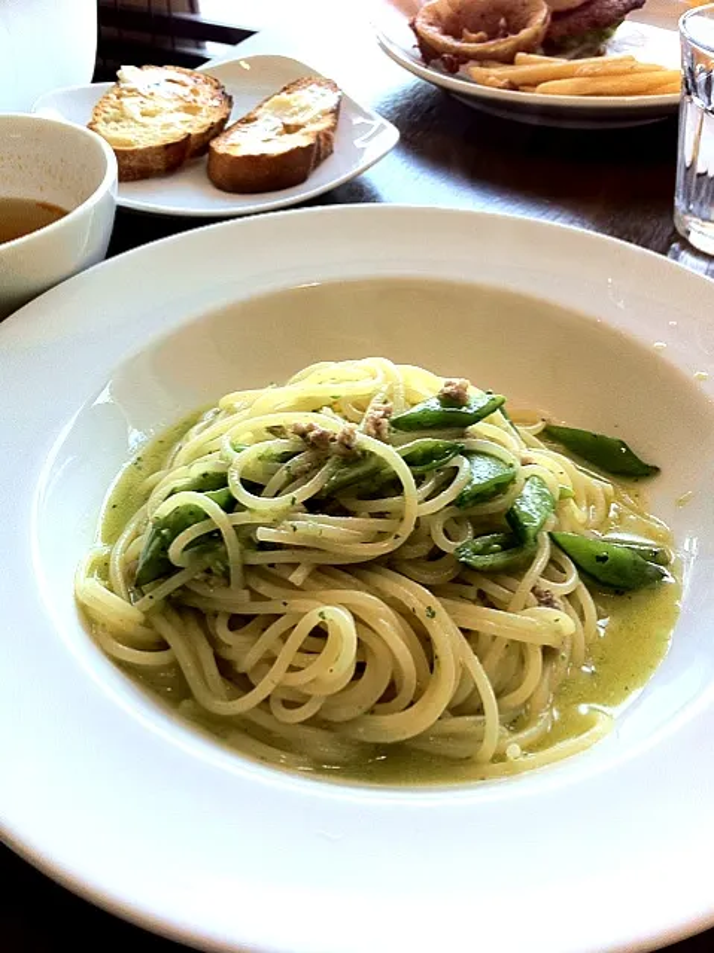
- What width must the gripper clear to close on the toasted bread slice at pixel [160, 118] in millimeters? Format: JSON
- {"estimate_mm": 56}
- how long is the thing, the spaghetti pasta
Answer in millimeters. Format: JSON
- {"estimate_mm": 178}
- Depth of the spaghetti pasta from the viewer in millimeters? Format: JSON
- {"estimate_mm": 449}
